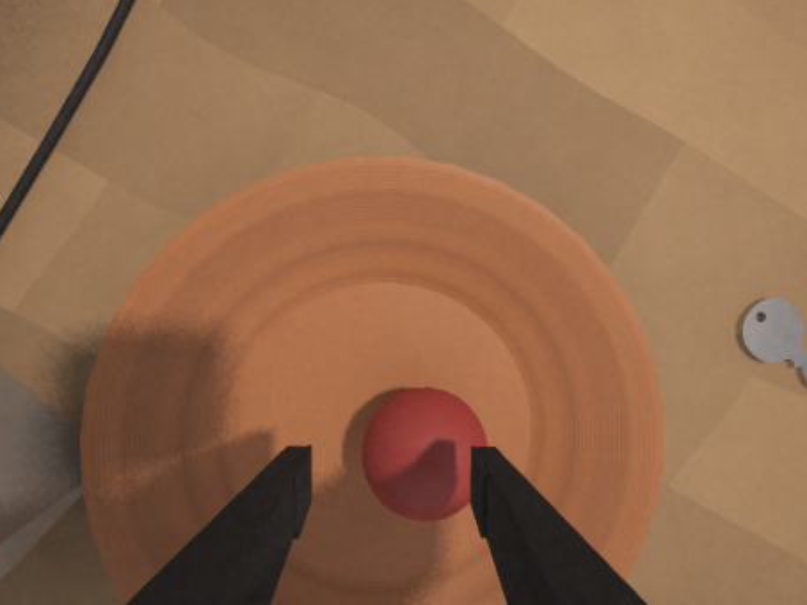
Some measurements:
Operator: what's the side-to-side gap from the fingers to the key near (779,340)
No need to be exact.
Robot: 15 cm right
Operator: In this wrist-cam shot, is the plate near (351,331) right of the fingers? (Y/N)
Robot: N
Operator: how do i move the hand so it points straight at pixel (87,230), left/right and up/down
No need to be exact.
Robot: 10 cm left, 6 cm up
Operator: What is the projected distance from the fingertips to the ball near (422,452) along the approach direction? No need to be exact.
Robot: 2 cm
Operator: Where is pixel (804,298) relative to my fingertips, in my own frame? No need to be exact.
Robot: 16 cm right, 4 cm up, 7 cm forward
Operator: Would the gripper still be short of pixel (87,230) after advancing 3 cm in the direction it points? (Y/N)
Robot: Y
